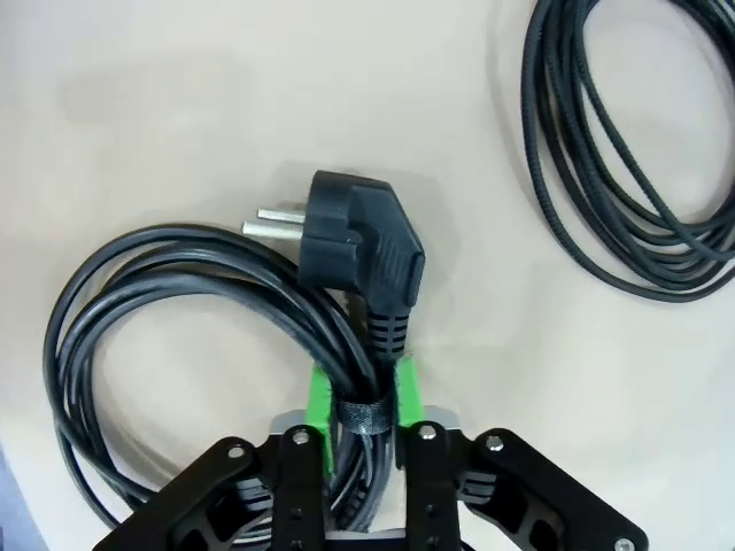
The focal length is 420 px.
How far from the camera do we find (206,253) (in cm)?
13.5

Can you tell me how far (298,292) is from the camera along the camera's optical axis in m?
0.13

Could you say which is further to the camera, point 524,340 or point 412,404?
point 524,340

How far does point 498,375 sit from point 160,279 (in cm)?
13.4

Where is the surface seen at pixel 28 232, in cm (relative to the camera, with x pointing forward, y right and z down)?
(13.7, -14.6, -2.2)

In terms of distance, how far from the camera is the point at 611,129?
0.12 metres

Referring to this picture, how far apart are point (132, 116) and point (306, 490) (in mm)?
139

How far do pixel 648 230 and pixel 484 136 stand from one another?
0.272 ft

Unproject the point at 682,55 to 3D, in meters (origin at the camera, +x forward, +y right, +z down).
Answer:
(0.130, 0.145, -0.104)

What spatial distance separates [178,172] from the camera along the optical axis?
13.6 cm

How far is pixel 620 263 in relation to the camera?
0.493ft

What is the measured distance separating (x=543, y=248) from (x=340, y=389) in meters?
0.09

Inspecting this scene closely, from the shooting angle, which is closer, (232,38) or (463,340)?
(232,38)

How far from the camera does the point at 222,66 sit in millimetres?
128

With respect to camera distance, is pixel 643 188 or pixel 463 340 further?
pixel 463 340

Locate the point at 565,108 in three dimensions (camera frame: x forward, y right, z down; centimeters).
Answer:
(12.8, 7.1, -6.2)

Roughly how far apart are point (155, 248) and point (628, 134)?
0.19 meters

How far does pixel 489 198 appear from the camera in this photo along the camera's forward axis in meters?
0.14

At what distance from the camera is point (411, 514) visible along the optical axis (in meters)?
0.08

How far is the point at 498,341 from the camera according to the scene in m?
0.16

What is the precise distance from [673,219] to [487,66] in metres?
0.09
